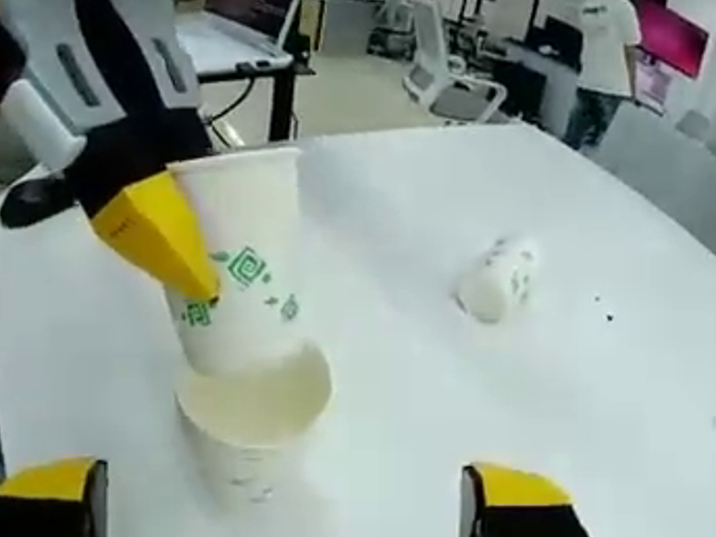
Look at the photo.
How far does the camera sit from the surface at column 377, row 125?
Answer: approximately 293.8 centimeters
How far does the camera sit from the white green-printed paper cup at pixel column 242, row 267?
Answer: approximately 15.0 centimeters
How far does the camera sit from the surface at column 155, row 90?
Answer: approximately 14.1 centimeters
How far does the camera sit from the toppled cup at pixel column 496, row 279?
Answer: approximately 39.8 centimeters
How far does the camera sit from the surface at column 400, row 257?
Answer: approximately 48.3 centimeters
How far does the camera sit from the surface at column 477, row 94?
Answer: approximately 196.0 centimeters
